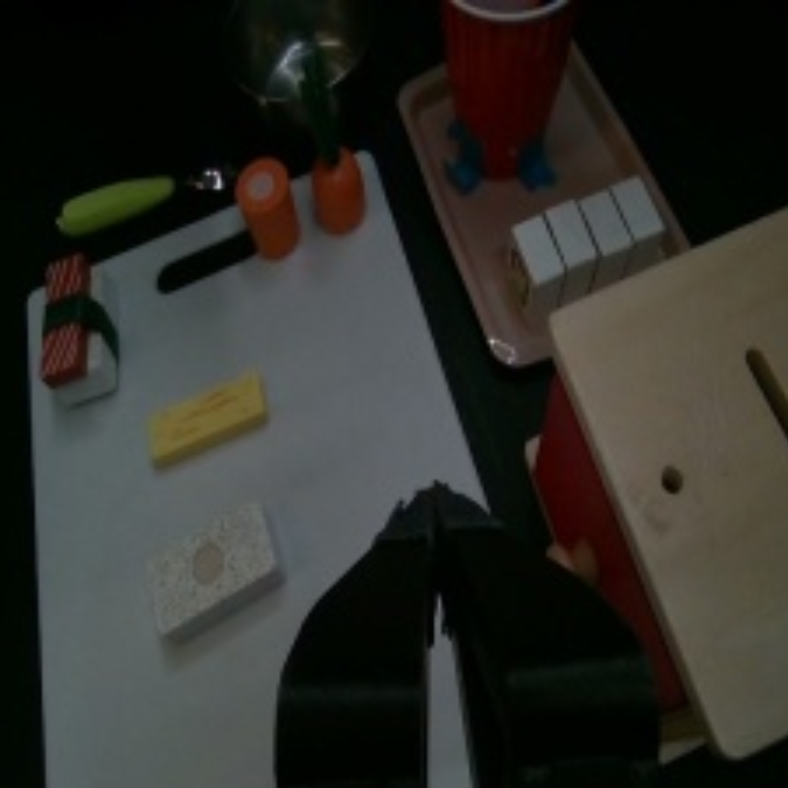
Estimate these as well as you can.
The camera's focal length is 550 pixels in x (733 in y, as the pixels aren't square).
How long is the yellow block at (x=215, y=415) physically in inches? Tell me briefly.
3 in.
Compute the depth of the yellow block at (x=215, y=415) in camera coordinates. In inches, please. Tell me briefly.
Somewhere near 14 in.
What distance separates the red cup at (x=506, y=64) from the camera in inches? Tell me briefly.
Estimated at 13 in.
